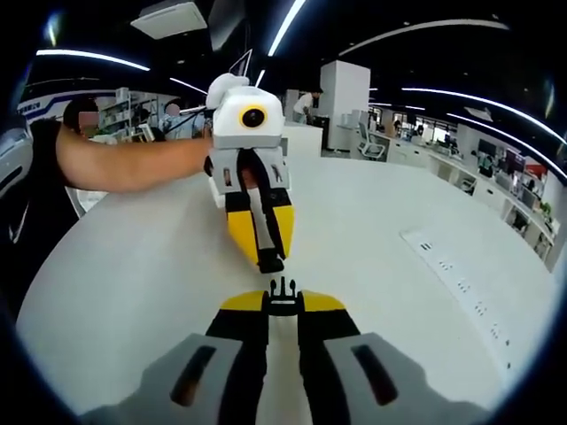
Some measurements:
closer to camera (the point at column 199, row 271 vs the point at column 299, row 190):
The point at column 199, row 271.
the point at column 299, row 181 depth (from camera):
387 millimetres.
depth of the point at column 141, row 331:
96 millimetres.
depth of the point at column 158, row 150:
259 millimetres.
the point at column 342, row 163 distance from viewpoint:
558 millimetres.
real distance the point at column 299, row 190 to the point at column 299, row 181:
50 millimetres.
